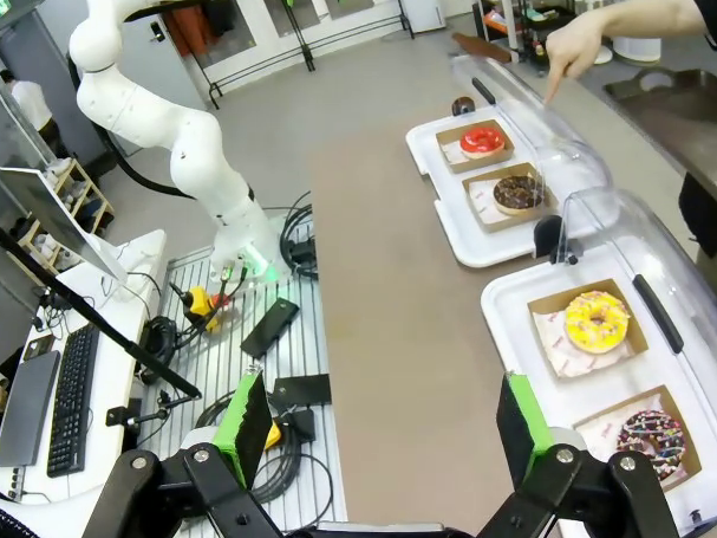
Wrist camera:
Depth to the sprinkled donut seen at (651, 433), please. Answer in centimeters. 39.8
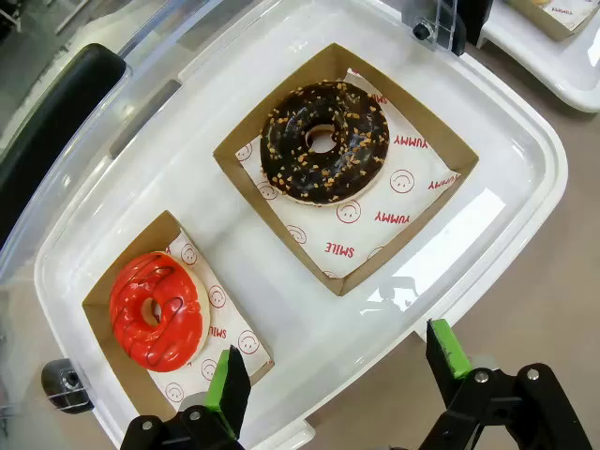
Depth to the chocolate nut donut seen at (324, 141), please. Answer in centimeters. 23.8
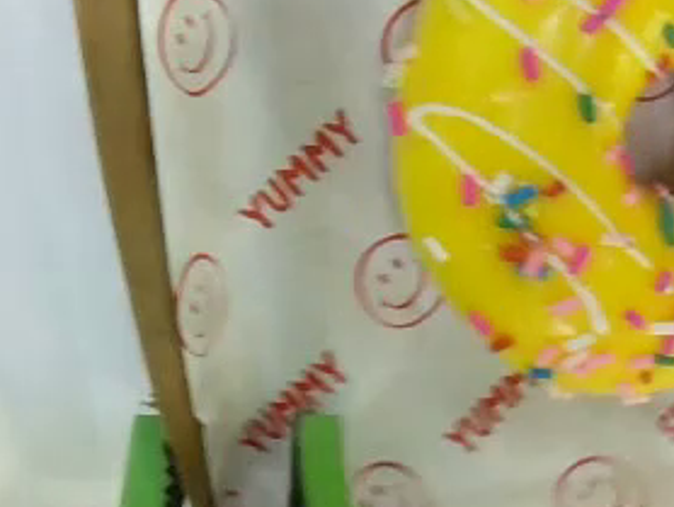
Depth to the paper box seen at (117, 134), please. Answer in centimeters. 13.2
